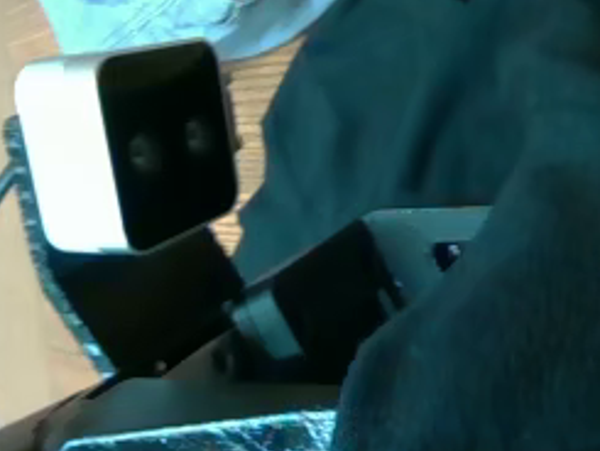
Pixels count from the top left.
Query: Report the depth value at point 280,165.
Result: About 19.0 inches.
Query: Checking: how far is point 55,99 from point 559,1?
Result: About 8.5 inches.
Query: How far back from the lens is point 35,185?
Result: About 6.7 inches.
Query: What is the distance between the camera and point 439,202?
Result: About 15.5 inches.
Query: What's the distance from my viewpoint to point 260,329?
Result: About 7.4 inches.
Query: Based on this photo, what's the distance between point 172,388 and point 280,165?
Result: About 14.1 inches.
